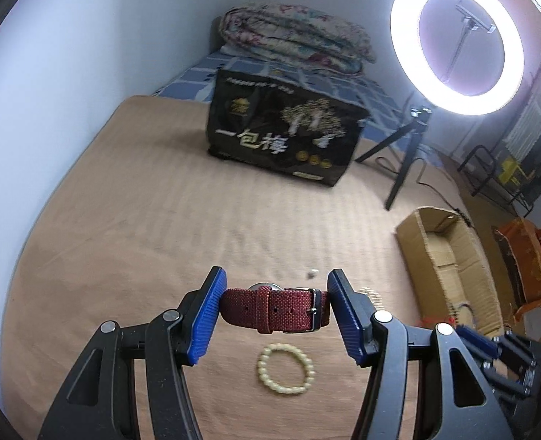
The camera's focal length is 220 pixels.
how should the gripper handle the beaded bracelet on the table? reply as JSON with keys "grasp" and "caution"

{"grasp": "pinch a section of the beads lightly from above and lift slowly", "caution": "don't pull hard, the string could snap"}

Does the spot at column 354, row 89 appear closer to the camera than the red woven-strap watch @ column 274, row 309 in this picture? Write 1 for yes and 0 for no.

0

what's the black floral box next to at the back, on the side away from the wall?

the ring light's tripod stand

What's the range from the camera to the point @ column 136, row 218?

10.2 inches

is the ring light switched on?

yes, it's glowing white

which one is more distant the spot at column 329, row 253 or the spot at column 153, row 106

the spot at column 153, row 106

